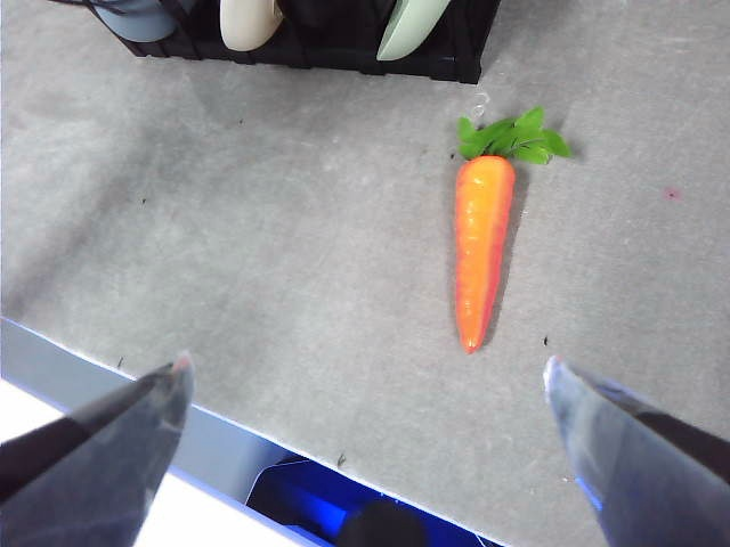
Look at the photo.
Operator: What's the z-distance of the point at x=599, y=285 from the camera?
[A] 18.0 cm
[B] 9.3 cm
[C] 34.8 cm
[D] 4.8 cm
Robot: [C] 34.8 cm
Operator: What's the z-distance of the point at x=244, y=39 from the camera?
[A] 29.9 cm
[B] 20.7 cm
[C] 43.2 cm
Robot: [C] 43.2 cm
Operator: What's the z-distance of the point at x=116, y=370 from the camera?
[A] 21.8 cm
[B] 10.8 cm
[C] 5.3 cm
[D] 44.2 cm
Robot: [D] 44.2 cm
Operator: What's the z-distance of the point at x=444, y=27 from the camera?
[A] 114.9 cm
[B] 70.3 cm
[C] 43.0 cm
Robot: [C] 43.0 cm
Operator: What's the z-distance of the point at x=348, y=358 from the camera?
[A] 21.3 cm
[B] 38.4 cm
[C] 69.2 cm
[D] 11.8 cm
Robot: [B] 38.4 cm
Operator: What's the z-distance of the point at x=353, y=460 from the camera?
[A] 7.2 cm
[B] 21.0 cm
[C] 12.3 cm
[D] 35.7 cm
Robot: [D] 35.7 cm
